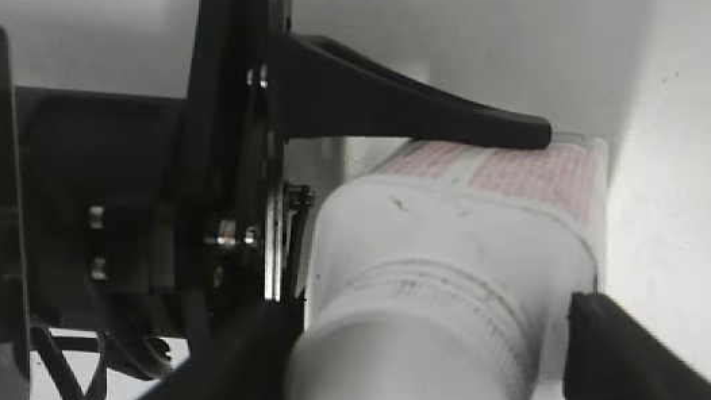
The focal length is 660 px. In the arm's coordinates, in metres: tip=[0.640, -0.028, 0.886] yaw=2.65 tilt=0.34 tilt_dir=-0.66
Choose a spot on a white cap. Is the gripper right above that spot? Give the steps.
White cap: pixel (407, 399)
Spot straight below the gripper: (426, 345)
Gap right in the picture ≈ 0.005 m, ignoring height (the point only appears left of the landing spot because of the viewpoint)
Gap up in the picture ≈ 0.007 m, ignoring height (the point only appears below the landing spot because of the viewpoint)
Picture right, in the arm's axes = (cos(yaw), sin(yaw)) = (cos(2.65), sin(2.65)) = (-0.882, 0.472)
Picture up, in the arm's axes = (-sin(yaw), cos(yaw)) = (-0.472, -0.882)
Move = gap right × picture right + gap up × picture up = 0.005 × (-0.882, 0.472) + 0.007 × (-0.472, -0.882) = (-0.008, -0.004) m
New position = tip + move = (0.640, -0.028) + (-0.008, -0.004) = (0.632, -0.032) m
Distance to move = √((-0.008)² + (-0.004)²) = 0.009 m
Lined up (within 0.02 m)? 0.009 < 0.02, so yes
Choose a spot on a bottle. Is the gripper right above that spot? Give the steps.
Bottle: pixel (452, 257)
Spot straight below the gripper: (426, 345)
Gap right in the picture ≈ 0.006 m
Gap up in the picture ≈ 0.020 m
Picture right, in the arm's axes = (cos(yaw), sin(yaw)) = (cos(2.65), sin(2.65)) = (-0.882, 0.472)
Picture up, in the arm's axes = (-sin(yaw), cos(yaw)) = (-0.472, -0.882)
Move = gap right × picture right + gap up × picture up = 0.006 × (-0.882, 0.472) + 0.020 × (-0.472, -0.882) = (-0.015, -0.015) m
New position = tip + move = (0.640, -0.028) + (-0.015, -0.015) = (0.625, -0.043) m
Distance to move = √((-0.015)² + (-0.015)²) = 0.021 m
Lined up (within 0.02 m)? 0.021 ≥ 0.02, so no
